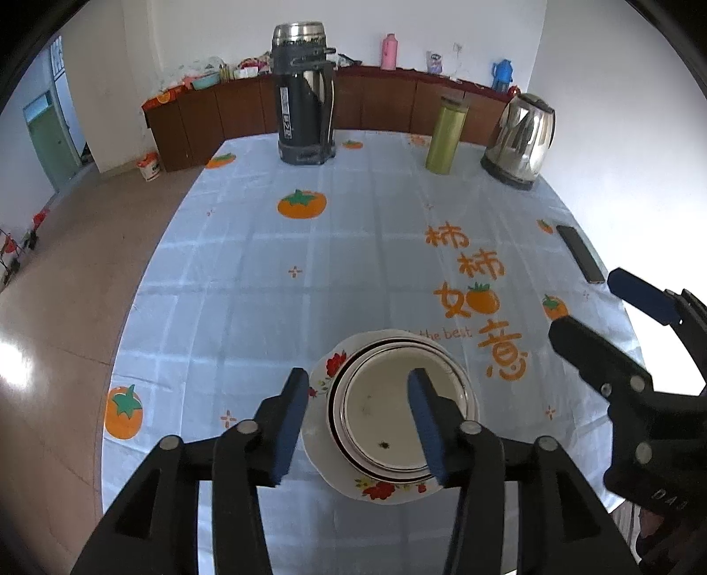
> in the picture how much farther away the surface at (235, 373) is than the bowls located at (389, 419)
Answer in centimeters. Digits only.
6.1
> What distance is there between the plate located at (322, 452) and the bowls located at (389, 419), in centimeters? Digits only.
7.0
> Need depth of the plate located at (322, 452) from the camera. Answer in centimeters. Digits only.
22.4
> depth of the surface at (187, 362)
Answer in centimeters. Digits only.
29.9
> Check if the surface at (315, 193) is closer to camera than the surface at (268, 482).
no
